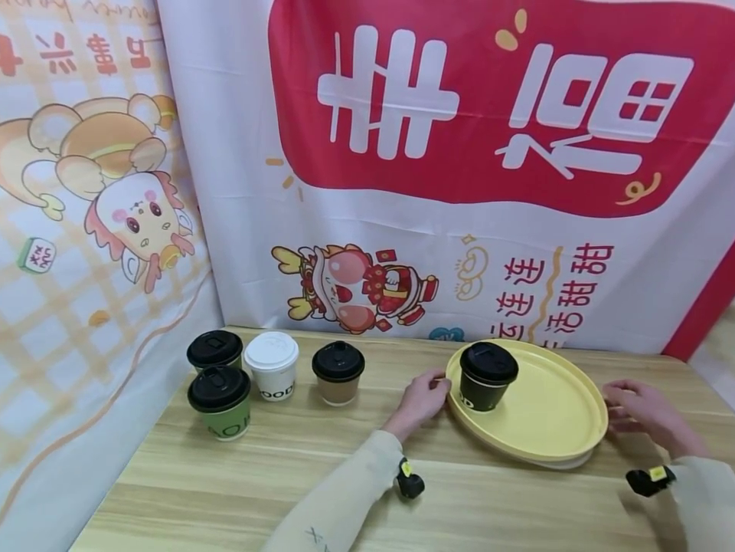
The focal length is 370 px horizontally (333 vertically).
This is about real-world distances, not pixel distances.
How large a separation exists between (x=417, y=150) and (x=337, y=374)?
0.420 m

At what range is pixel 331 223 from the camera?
0.691m

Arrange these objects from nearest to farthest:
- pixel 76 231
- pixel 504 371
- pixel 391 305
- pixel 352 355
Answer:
pixel 76 231 < pixel 504 371 < pixel 352 355 < pixel 391 305

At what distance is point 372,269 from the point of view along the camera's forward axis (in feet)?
2.424

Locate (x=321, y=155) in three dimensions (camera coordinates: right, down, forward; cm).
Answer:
(-7.8, -22.4, 61.6)

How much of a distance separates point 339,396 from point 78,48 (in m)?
0.652

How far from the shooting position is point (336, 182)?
63.1cm

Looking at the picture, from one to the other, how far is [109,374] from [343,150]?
0.511 m

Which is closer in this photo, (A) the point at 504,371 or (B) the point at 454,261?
(A) the point at 504,371

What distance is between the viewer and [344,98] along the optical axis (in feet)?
1.886

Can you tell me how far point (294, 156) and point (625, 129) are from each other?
20.11 inches

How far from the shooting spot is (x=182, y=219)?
65.4 cm

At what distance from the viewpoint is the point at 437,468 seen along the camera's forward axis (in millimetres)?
560

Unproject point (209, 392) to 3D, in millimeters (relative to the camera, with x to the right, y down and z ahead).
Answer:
(-233, 189, 535)

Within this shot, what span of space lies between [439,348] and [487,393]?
20.3 cm

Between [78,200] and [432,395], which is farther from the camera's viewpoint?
[432,395]

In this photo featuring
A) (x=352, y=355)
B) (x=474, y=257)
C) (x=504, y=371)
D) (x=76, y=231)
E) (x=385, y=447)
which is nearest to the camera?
(x=76, y=231)

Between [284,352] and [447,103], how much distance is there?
50.3 cm

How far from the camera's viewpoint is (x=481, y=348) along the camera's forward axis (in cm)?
60.4

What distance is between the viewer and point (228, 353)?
2.017ft

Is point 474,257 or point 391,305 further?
point 391,305

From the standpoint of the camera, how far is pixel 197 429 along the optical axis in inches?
23.73

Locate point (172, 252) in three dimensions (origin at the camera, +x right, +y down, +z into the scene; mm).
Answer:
(-330, -44, 614)
